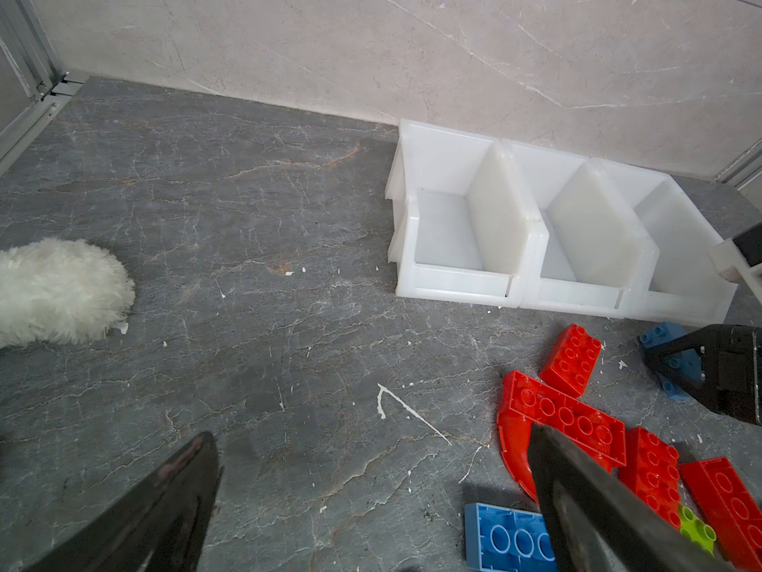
(1) If a portrait-mode effect kept the foreground crisp and blurred the background, which of the blue brick at (685, 360) or the blue lego at (507, 539) would end up blurrier?
Solution: The blue brick
(2) Would sliding the blue lego at (507, 539) leftward in the image start closing the horizontal gap to the blue brick at (685, 360)?
Solution: No
(3) Claim one: the blue lego at (507, 539) sits left of the lime green brick at (704, 531). Claim two: the blue lego at (507, 539) sits right of the lime green brick at (704, 531). Which claim is false, the second claim or the first claim?
Solution: The second claim
(4) Would the blue brick at (685, 360) need a longer hook than the blue lego at (507, 539) to pull it in to the camera?
Solution: Yes
(5) If this image is rotated 90 degrees counterclockwise, would the blue brick at (685, 360) end up above or below the gripper?
Solution: Above
